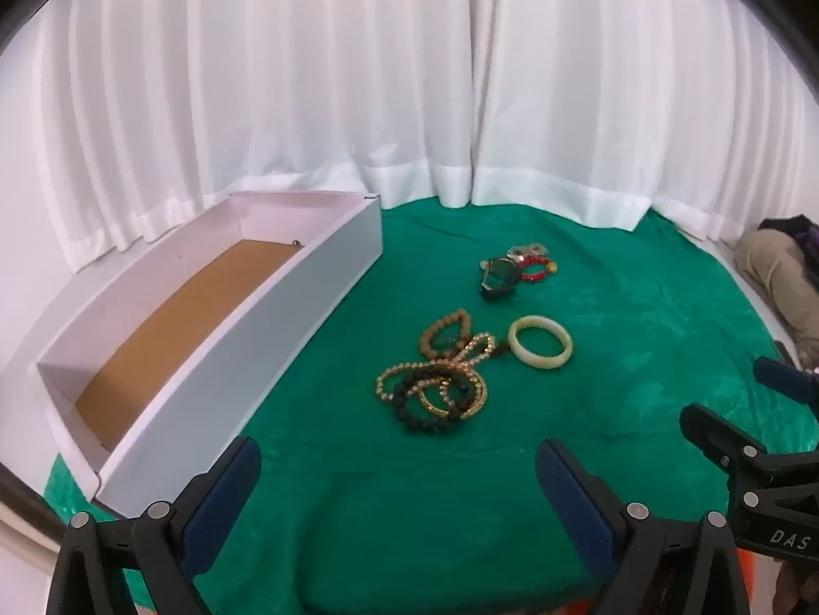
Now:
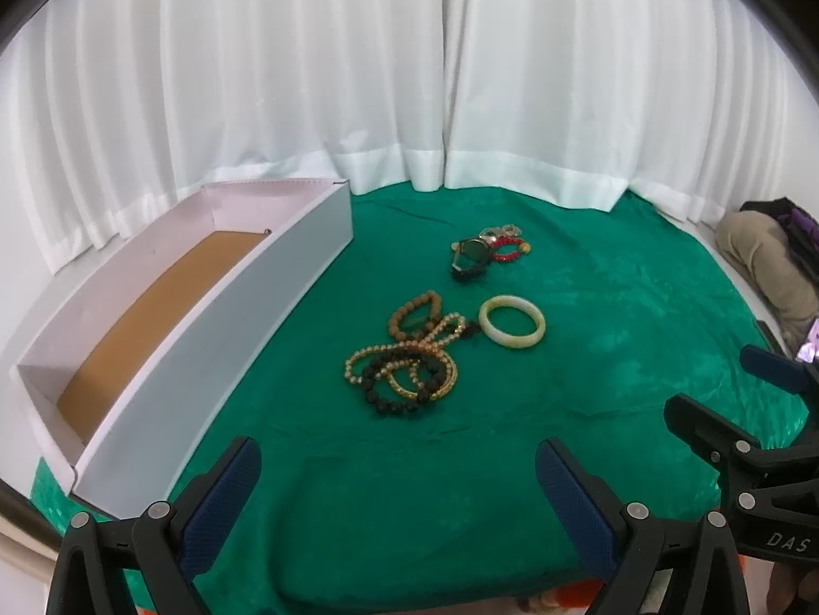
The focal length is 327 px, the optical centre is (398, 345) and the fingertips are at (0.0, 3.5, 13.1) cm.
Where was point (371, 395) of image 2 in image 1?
[402, 412]
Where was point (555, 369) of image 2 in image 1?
[581, 390]
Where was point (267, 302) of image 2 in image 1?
[299, 315]
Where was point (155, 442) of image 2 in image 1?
[183, 451]
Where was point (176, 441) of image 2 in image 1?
[203, 450]
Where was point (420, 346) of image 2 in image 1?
[452, 365]
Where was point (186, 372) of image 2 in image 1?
[217, 383]
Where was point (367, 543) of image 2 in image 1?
[394, 557]
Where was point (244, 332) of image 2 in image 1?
[276, 345]
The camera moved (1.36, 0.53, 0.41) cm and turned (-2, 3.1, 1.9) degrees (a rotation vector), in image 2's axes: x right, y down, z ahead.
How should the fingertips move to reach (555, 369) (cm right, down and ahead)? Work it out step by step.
Same point in image 1: (581, 390)
Lens distortion: too large to triangulate
Estimated depth ≈ 30.1 cm
Right of the camera ≈ 15.8 cm
Down from the camera ≈ 2.4 cm
From the fingertips = (right, down, depth) - fingertips = (15.8, 2.4, 30.1) - (0.0, 3.5, 13.1) = (15.8, -1.1, 17.0) cm
Between the fingers? no
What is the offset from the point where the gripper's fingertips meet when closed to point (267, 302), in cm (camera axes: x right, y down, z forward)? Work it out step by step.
Same point in image 1: (299, 315)
Lens distortion: too large to triangulate
Estimated depth ≈ 32.1 cm
Right of the camera ≈ -13.7 cm
Down from the camera ≈ -4.6 cm
From the fingertips = (right, down, depth) - fingertips = (-13.7, -4.6, 32.1) - (0.0, 3.5, 13.1) = (-13.7, -8.1, 19.0) cm
Between the fingers? no
